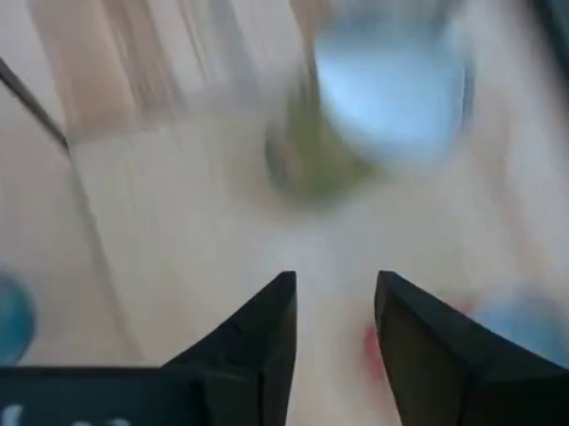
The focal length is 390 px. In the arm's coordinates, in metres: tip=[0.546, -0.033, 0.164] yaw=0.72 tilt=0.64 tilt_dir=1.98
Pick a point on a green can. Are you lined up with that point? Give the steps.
Green can: at (381, 103)
Going straight down, the gripper lands at: (266, 302)
Error right in the picture ≈ 0.022 m
Error up in the picture ≈ 0.069 m
Picture right, in the arm's axes = (cos(yaw), sin(yaw)) = (cos(0.72), sin(0.72)) = (0.752, 0.659)
Picture up, in the arm's axes = (-sin(yaw), cos(yaw)) = (-0.659, 0.752)
Move = error right · picture right + error up · picture up = 0.022 · (0.752, 0.659) + 0.069 · (-0.659, 0.752) = (-0.029, 0.066) m
Target = tip + move = (0.546, -0.033) + (-0.029, 0.066) = (0.517, 0.033) m
Distance to move = √((-0.029)² + 0.066²) = 0.072 m
Lined up (within 0.02 m)? 0.072 ≥ 0.02, so no
